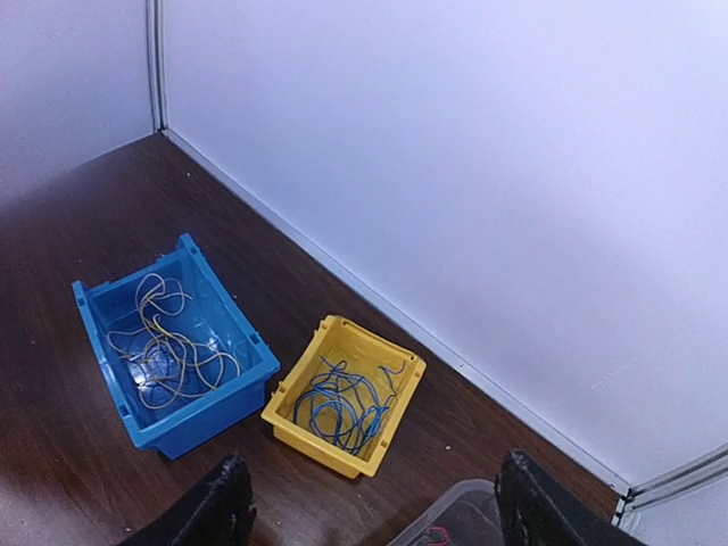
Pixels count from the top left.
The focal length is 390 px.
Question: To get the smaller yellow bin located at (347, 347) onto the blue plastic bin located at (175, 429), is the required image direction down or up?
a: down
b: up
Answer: a

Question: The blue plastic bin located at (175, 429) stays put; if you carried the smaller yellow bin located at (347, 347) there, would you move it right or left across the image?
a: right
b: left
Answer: b

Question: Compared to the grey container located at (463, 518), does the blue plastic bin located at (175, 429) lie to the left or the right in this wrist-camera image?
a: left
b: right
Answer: a

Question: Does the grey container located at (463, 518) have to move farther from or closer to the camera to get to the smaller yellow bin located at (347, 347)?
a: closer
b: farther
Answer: b

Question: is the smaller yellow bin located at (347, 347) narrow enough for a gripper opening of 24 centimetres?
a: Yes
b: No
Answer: a

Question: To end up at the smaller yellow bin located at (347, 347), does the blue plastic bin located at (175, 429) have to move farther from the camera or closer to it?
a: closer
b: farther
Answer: b

